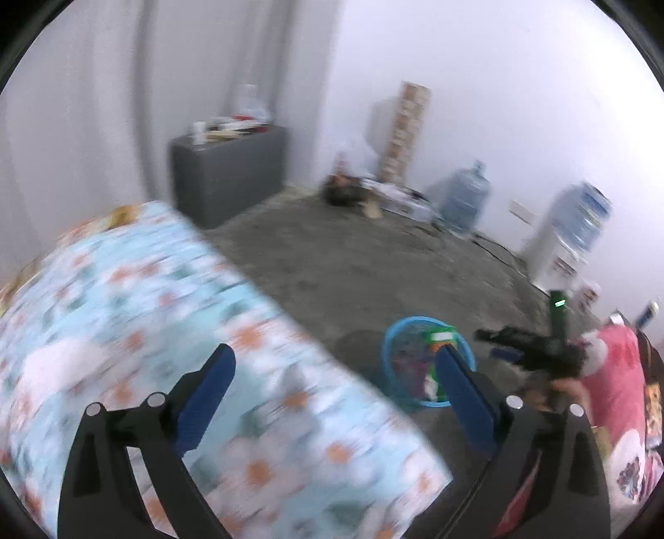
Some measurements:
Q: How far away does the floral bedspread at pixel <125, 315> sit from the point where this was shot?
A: Around 8.1 inches.
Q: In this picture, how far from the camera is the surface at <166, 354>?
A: It's 7.5 inches away.
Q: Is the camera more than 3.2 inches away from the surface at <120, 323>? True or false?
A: true
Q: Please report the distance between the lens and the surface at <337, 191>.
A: Roughly 53.4 inches from the viewpoint.
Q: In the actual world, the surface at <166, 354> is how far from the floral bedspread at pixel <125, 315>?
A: That's roughly 3.0 inches.
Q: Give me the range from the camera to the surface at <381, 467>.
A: 6.2 inches, roughly.
